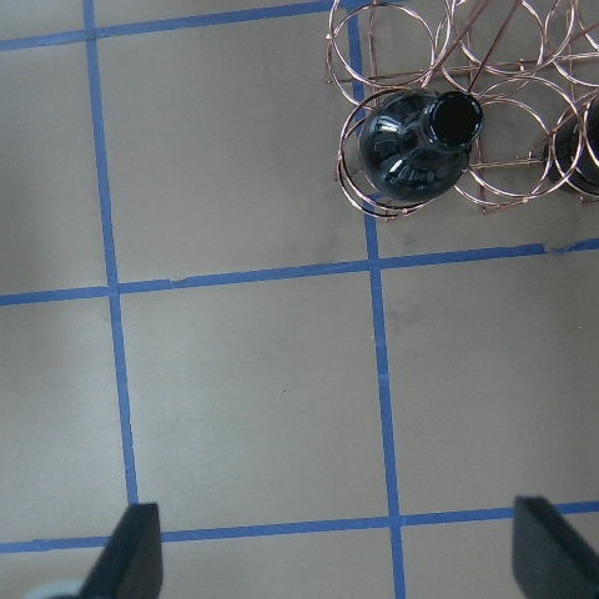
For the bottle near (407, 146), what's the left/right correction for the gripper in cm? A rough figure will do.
Right by 6 cm.

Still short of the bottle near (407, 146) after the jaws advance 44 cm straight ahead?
No.

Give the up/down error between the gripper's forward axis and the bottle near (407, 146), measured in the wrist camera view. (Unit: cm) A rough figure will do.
Up by 13 cm.

